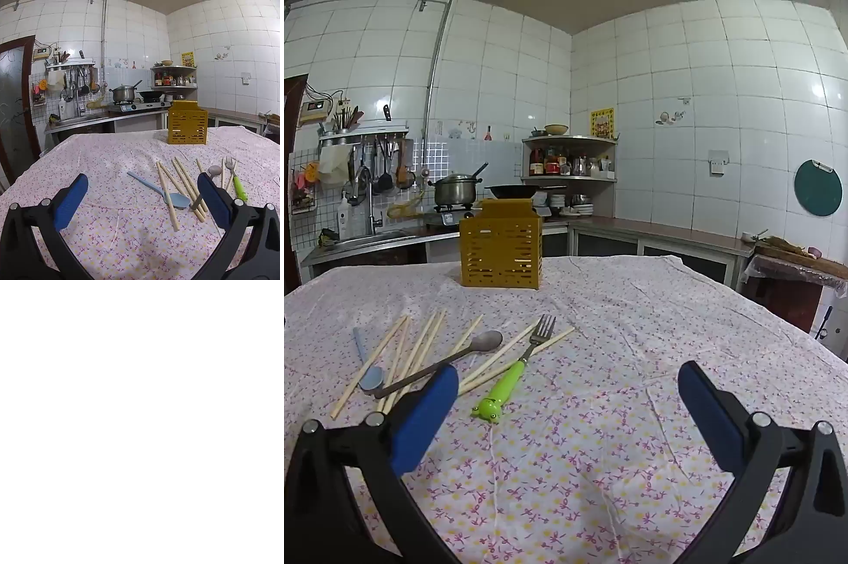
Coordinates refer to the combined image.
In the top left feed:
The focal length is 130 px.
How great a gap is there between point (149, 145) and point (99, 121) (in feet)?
2.302

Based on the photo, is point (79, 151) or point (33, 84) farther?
point (33, 84)

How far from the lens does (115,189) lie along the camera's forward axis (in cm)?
26.2

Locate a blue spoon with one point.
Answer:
(159, 191)

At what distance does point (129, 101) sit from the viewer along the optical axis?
140.5cm

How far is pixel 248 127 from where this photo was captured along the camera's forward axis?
972 mm

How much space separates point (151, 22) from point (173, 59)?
0.829 meters

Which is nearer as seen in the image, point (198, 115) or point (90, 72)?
point (198, 115)

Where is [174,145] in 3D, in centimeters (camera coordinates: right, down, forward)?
(12.6, 2.0, 48.1)

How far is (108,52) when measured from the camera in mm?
1457

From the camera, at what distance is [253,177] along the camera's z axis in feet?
0.778

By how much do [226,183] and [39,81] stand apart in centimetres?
171.8

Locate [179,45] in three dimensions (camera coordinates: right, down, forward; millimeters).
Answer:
(701, -1691, 1873)

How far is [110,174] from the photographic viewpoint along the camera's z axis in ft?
1.044

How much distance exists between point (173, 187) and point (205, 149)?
0.241m

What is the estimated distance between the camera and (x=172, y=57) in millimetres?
2086

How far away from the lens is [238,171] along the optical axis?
27.9cm

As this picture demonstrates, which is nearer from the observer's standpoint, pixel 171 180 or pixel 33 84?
pixel 171 180
